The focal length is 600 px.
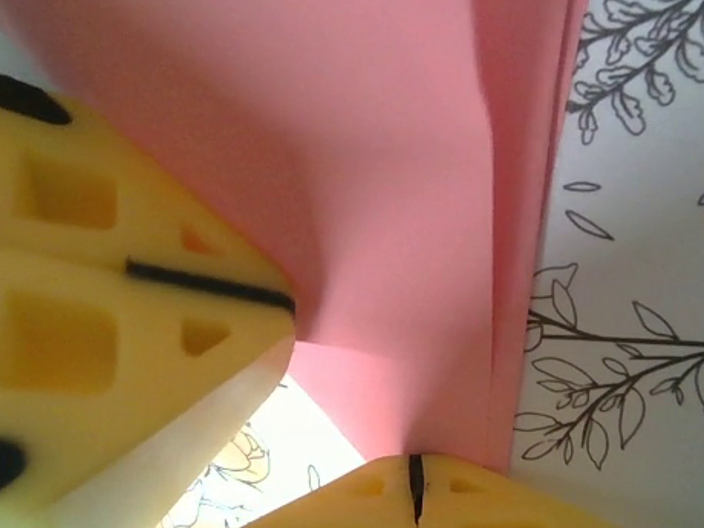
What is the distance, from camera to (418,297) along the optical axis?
0.078 metres

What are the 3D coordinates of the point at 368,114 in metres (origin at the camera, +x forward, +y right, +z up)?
(0.070, 0.002, 0.017)

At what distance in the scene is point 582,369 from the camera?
72mm

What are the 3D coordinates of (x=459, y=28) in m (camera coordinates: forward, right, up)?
(0.062, 0.011, 0.025)

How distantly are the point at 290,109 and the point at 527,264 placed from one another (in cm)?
3.5

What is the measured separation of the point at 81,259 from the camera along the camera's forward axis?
6.4cm

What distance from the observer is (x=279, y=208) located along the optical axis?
8.1cm

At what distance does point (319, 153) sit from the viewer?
75 millimetres

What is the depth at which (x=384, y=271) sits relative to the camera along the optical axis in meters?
0.078

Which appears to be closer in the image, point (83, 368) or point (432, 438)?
point (83, 368)

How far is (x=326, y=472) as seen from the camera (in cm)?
10.6

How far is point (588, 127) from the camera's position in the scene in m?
0.061

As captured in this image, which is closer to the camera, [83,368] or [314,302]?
[83,368]

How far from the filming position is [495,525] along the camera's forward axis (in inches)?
2.74

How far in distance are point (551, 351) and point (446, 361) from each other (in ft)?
0.047

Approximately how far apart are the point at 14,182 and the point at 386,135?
40mm

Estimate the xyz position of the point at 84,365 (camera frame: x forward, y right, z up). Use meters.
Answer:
(0.063, -0.027, -0.010)

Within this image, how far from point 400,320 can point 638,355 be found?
1.19 inches
